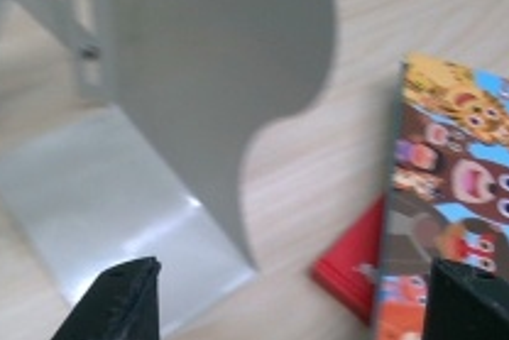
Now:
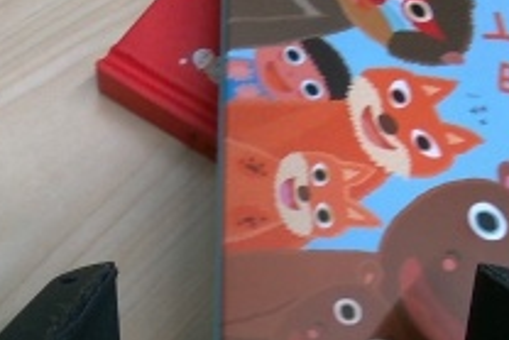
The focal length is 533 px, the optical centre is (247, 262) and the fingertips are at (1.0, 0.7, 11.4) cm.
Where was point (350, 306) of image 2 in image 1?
out of view
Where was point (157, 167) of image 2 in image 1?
[335, 321]
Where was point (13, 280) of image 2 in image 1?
out of view
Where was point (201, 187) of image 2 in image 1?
[356, 335]
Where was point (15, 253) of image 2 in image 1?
out of view
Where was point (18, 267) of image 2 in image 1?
out of view
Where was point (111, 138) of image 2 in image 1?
[314, 301]
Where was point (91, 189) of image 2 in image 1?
[301, 327]
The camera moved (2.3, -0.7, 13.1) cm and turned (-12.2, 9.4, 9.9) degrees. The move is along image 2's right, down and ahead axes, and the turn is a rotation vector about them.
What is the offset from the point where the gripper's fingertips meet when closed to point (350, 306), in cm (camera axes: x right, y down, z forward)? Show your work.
Same point in image 1: out of view, so can't triangulate
Depth by eye ~ 10.6 cm
Right of the camera = (x - centre x) * depth / focal length = (350 - 247) * 10.6 / 533 = 2.0 cm
Down from the camera = (y - centre y) * depth / focal length = (306 - 262) * 10.6 / 533 = 0.9 cm
From the fingertips = (right, down, depth) - fingertips = (2.0, 0.9, 10.6) - (1.0, 0.7, 11.4) = (1.0, 0.2, -0.8) cm
Between the fingers? yes
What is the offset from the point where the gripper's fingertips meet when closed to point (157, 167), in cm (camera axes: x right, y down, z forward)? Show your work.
Same point in image 1: (335, 321)
Lens distortion: small
Corrected for the turn = (335, 321) rotated by (12.2, -9.4, -9.9) degrees = (246, 199)
Disparity in x = 246 - 157 = 89 px
Pixels from centre = 246 - 247 = -1 px
Depth = (focal length * move right - pixels from centre * move ahead) / disparity = (533 * 2.3 - (-1) * 13.1) / 89 = (1225.9 - (-13.1)) / 89 = 1239 / 89 = 13.9 cm
Right of the camera = (x - centre x) * depth / focal length = (157 - 247) * 13.9 / 533 = -2.3 cm
Down from the camera = (y - centre y) * depth / focal length = (167 - 262) * 13.9 / 533 = -2.5 cm
From the fingertips = (right, down, depth) - fingertips = (-2.3, -2.5, 13.9) - (1.0, 0.7, 11.4) = (-3.3, -3.2, 2.5) cm
Between the fingers? no
